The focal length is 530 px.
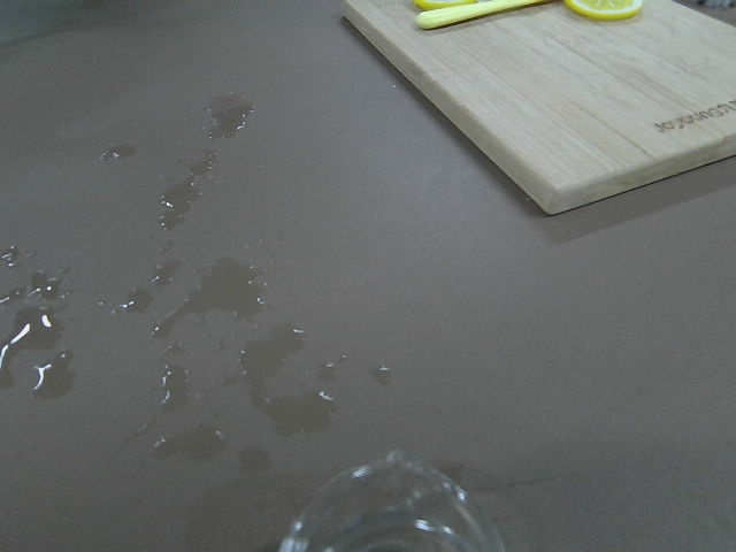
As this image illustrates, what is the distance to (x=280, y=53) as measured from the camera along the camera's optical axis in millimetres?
449

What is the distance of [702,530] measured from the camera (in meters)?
0.173

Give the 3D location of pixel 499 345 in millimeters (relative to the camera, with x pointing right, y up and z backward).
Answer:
(56, -31, -229)

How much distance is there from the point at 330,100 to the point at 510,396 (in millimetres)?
262

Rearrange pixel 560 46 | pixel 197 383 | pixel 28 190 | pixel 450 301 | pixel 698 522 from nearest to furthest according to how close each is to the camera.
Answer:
pixel 698 522, pixel 197 383, pixel 450 301, pixel 28 190, pixel 560 46

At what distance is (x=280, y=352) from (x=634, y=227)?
0.624 ft

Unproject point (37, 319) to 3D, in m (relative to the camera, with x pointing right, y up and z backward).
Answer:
(-0.159, -0.021, -0.254)

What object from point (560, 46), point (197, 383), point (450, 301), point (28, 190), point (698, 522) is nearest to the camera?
point (698, 522)

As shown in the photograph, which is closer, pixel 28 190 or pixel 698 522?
pixel 698 522

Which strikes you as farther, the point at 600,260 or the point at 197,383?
the point at 600,260

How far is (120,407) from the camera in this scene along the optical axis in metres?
0.217

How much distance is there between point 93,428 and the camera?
21.2 centimetres

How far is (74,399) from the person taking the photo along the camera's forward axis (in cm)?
22.1

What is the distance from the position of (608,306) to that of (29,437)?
0.820 feet

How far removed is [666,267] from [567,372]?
8.4cm

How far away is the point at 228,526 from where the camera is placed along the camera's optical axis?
183 mm

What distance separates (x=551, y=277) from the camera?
0.254 meters

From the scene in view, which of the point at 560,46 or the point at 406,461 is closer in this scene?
the point at 406,461

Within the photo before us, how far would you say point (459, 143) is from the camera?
33.9 cm

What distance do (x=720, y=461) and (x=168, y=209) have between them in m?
0.288

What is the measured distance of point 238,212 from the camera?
30.3 centimetres

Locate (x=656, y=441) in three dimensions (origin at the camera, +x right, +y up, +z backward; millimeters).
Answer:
(105, -61, -195)

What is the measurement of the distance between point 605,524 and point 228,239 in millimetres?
216
